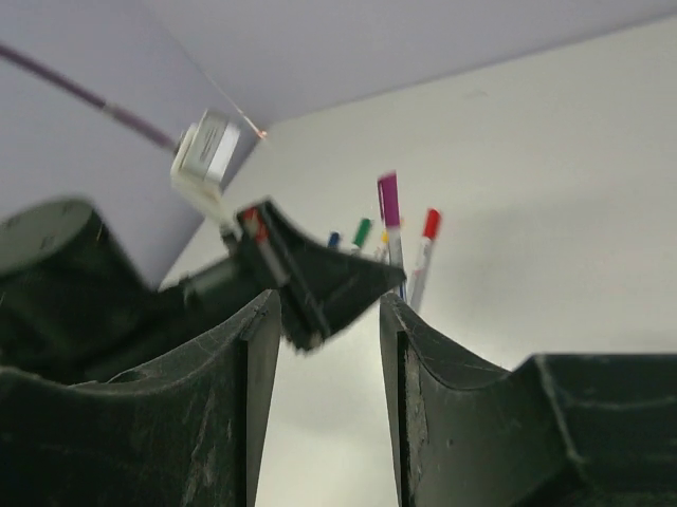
Prompt: The point at <190, 109> or the point at <593, 185>, which one's closer?
Response: The point at <593, 185>.

Prompt: How much distance separates the camera from the point at <571, 95>?
Response: 19.2 in.

Prompt: Which one is more in the foreground, the point at <217, 242> or the point at <428, 33>?
Response: The point at <428, 33>.

Prompt: Depth estimate for the point at <28, 121>, please.
Response: 25.3 in.

Prompt: From this vantage point, how far off is the point at <42, 86>?
Response: 25.8 in.

